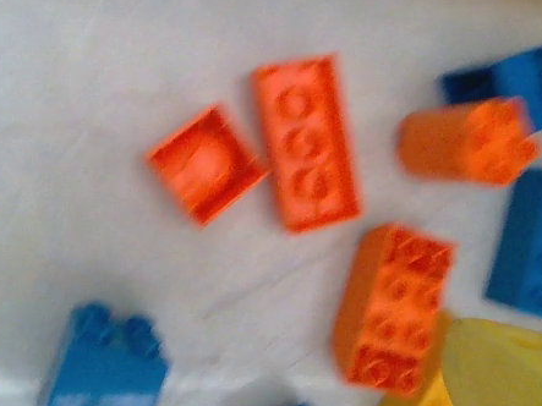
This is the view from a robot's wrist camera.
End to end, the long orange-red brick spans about 2.5 inches.
